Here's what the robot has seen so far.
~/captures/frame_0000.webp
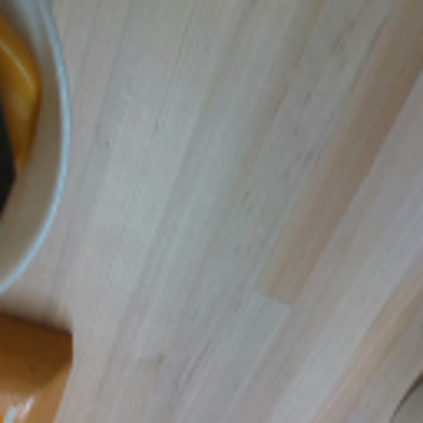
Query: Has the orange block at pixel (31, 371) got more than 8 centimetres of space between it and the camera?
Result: yes
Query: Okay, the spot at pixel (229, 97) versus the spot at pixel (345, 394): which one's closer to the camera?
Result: the spot at pixel (229, 97)
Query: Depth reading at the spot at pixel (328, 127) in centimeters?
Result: 20.9 centimetres
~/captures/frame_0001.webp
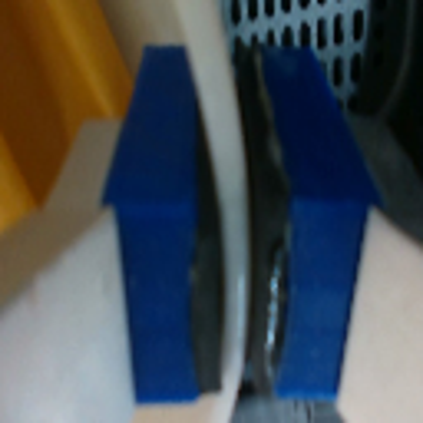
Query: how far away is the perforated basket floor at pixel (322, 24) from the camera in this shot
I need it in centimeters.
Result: 24.0 centimetres
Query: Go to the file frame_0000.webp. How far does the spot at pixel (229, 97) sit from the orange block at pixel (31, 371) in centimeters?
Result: 14.0 centimetres
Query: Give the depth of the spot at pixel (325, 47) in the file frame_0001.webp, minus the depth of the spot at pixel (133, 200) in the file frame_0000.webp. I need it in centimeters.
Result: 4.1 centimetres
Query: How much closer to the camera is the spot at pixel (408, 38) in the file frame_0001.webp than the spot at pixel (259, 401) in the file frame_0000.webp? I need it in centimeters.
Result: 6.2 centimetres
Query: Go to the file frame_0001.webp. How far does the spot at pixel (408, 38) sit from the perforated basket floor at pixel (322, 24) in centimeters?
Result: 4.8 centimetres
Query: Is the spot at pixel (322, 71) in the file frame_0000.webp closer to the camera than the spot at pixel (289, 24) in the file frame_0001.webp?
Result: yes
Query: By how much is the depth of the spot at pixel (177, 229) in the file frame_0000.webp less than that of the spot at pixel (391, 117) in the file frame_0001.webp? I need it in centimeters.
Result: 3.5 centimetres
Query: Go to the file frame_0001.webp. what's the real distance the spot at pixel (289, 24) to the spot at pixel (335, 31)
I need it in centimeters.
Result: 2.8 centimetres
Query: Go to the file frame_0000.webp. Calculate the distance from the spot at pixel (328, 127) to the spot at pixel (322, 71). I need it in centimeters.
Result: 2.4 centimetres
